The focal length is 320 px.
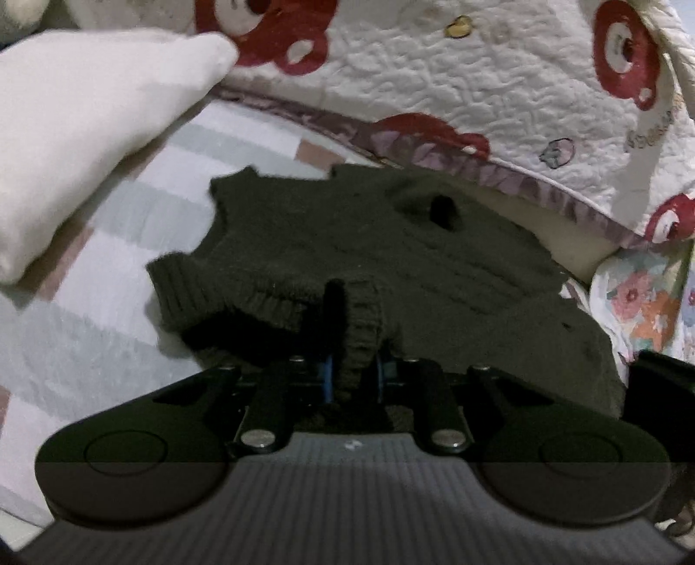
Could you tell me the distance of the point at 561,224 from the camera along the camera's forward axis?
0.57 metres

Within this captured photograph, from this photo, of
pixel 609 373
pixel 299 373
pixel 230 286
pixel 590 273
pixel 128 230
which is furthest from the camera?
pixel 590 273

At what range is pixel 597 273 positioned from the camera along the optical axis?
0.65m

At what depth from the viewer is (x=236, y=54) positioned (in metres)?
0.35

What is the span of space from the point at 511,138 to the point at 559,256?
0.34 m

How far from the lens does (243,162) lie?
12.34 inches

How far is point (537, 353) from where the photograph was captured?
34.3cm

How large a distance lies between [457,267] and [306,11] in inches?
15.00

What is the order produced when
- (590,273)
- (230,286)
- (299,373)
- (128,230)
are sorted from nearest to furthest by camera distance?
1. (299,373)
2. (230,286)
3. (128,230)
4. (590,273)

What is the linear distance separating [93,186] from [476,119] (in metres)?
0.49

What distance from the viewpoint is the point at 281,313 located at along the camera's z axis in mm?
160

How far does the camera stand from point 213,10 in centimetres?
30.2

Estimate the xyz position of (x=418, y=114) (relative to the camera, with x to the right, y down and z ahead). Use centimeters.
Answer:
(10.1, -23.3, 43.4)

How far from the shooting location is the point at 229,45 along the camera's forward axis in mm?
332

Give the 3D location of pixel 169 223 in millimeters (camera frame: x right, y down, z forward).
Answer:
(-138, -38, 221)

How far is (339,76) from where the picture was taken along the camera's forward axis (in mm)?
392

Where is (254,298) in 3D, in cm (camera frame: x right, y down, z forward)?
(-4.9, 1.3, 16.1)

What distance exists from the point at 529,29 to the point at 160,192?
0.51m

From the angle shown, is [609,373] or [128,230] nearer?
[128,230]

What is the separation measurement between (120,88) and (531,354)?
1.640 ft

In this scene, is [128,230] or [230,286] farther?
[128,230]

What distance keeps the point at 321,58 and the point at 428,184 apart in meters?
0.23
